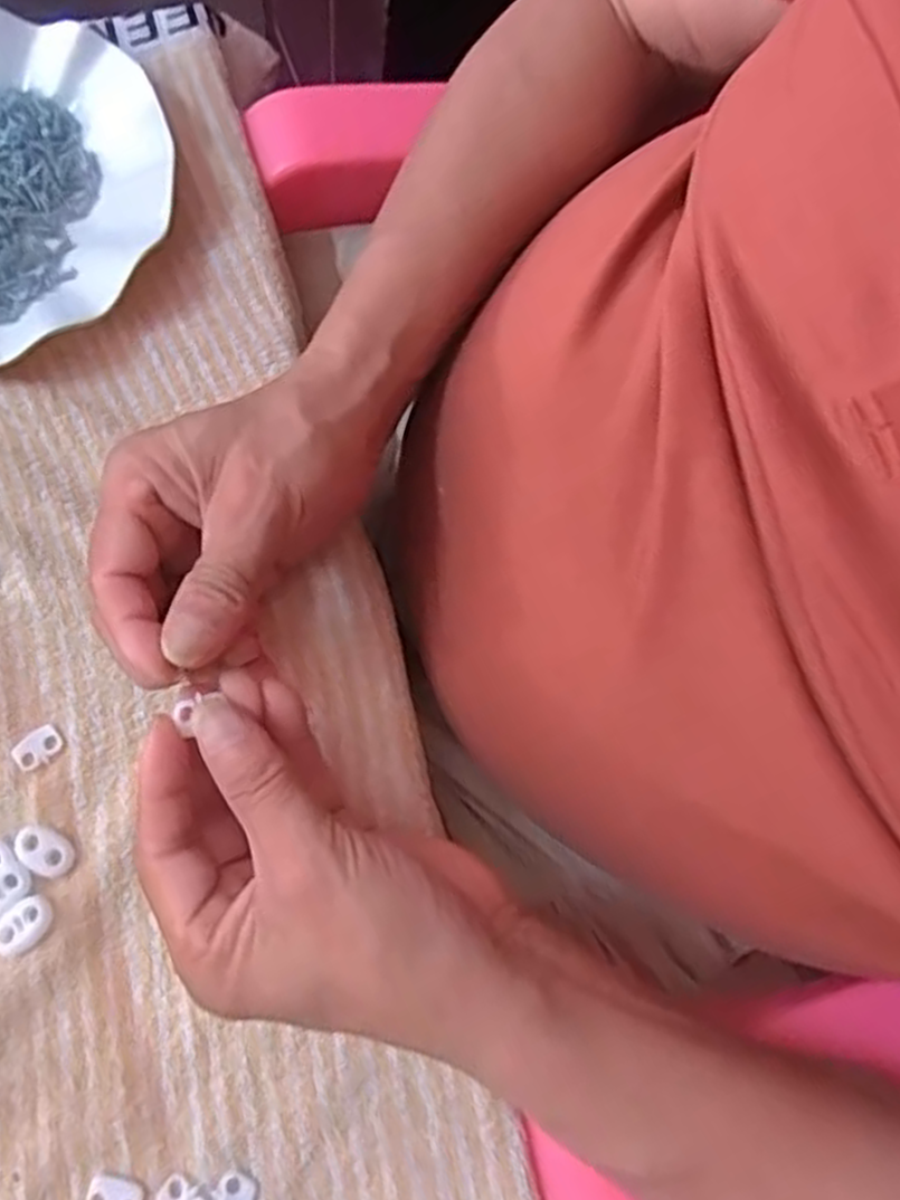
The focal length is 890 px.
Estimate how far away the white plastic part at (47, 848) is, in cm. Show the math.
Edges: (13, 850), (75, 850)
Physical span: about 2.3 cm
Span in the image = 75 - 13 = 62 px
Distance from the camera = focal length * physical span / span in the image = 890 * 2.3 / 62 = 33.0 cm
